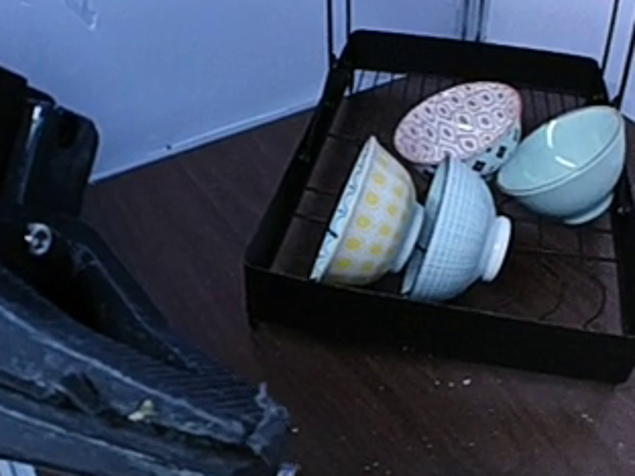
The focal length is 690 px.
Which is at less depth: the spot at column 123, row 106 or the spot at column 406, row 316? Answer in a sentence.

From the camera's viewpoint, the closer of the spot at column 123, row 106 and the spot at column 406, row 316 is the spot at column 406, row 316.

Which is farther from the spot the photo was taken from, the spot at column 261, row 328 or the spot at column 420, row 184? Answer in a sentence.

In terms of distance to the camera, between the spot at column 261, row 328 and the spot at column 420, row 184 the larger belongs to the spot at column 420, row 184.

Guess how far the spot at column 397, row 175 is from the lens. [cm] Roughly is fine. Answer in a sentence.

The estimated depth of the spot at column 397, row 175 from the camera is 48 cm.

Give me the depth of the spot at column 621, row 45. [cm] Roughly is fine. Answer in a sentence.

Relative to the camera, the spot at column 621, row 45 sits at a depth of 72 cm.

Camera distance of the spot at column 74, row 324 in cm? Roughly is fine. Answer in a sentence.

Looking through the camera, the spot at column 74, row 324 is about 9 cm away.

